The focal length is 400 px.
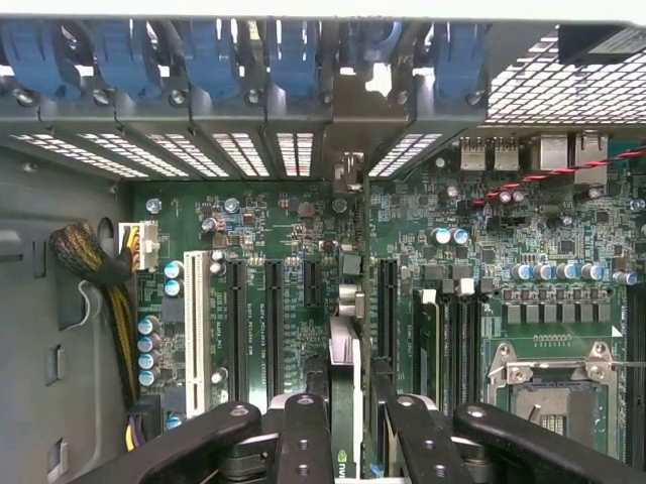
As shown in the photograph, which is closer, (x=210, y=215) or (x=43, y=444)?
(x=43, y=444)

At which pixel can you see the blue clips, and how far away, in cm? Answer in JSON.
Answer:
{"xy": [294, 55], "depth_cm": 9.4}

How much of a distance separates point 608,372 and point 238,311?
0.210m

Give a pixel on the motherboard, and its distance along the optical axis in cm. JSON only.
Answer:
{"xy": [524, 232], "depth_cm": 22.2}

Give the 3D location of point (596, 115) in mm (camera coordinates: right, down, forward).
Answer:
(120, -58, 172)

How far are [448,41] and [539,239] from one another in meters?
0.164

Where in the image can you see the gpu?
(344, 364)

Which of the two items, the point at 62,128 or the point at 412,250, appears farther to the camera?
the point at 412,250

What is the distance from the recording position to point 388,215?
21.9 centimetres

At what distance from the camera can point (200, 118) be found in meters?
0.109

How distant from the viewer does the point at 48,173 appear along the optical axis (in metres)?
0.152

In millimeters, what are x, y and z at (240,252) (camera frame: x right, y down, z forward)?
(-44, 3, 215)

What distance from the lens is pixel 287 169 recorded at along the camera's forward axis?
18.8 cm

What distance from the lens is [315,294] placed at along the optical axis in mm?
210

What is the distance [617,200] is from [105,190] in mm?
277

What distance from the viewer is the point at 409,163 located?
0.174 meters

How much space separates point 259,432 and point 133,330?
0.138m

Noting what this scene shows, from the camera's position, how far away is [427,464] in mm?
76

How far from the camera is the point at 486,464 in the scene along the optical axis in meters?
0.094

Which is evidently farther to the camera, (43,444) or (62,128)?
(43,444)
